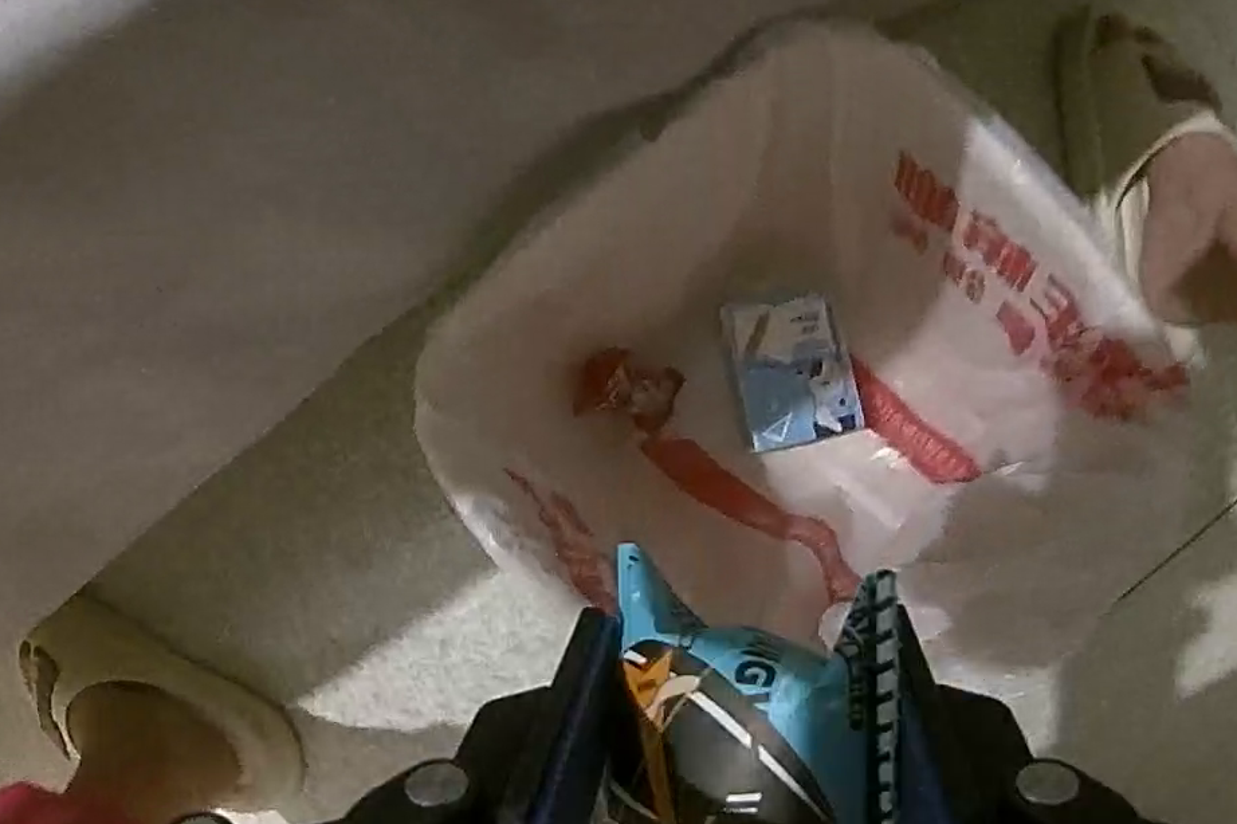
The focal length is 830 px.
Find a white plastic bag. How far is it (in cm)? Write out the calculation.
Pixel: (1071, 516)
Edges: (613, 168), (1017, 665)
Size in pixels = √((1017 - 613)² + (665 - 168)²) = 640 px
Actual size ≈ 21.9 cm
Distance = focal length × actual size / size in pixels = 830 × 21.9 / 640 = 28.4 cm
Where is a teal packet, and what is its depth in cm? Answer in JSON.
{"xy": [758, 746], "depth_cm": 9.2}
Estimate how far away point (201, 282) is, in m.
0.154
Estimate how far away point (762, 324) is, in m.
0.448
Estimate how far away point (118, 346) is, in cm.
14.3
